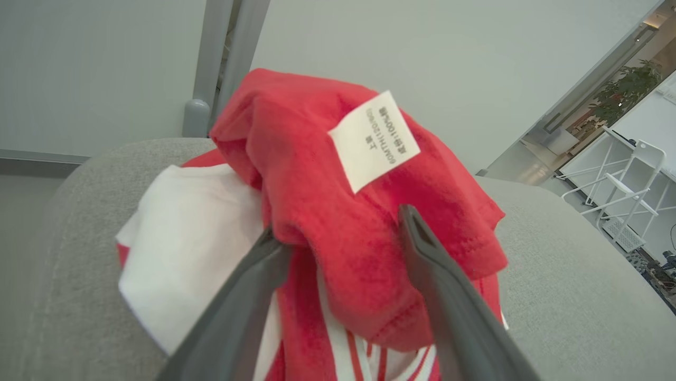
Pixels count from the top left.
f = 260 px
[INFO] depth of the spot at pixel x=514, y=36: 57.1 cm
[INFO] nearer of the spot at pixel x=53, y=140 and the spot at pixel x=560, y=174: The spot at pixel x=53, y=140
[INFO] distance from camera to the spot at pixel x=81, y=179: 17.9 cm
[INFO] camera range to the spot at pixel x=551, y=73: 70.5 cm
